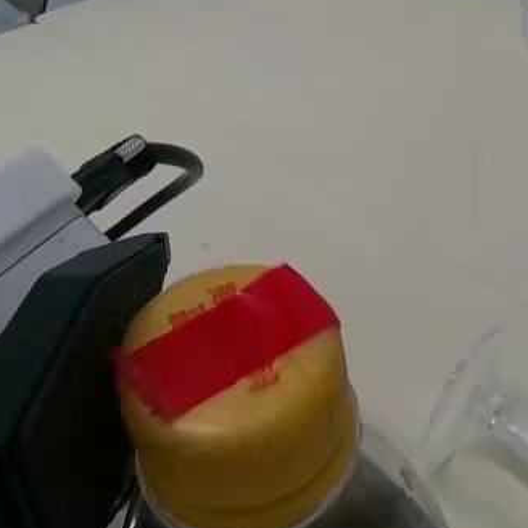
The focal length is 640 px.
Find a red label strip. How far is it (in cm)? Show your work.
Pixel: (250, 329)
Edges: (136, 392), (314, 291)
Size in pixels = sqrt((314 - 136)^2 + (392 - 291)^2) = 205 px
True size ≈ 2.5 cm
Distance from the camera = focal length * true size / size in pixels = 640 * 2.5 / 205 = 7.8 cm
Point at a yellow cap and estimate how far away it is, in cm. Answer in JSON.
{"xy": [242, 466], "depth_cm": 6.7}
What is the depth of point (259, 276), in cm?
8.5
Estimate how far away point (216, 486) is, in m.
0.07
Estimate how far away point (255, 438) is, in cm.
6.7
